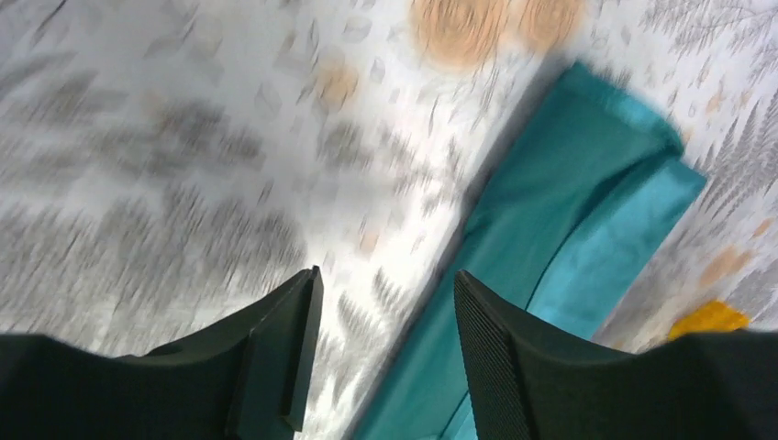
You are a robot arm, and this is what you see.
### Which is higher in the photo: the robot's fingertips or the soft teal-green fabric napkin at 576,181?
the soft teal-green fabric napkin at 576,181

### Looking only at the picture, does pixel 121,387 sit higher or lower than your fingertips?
lower

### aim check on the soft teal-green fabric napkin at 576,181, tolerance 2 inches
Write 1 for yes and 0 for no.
0

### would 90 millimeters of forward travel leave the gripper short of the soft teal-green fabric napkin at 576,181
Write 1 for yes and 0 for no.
0

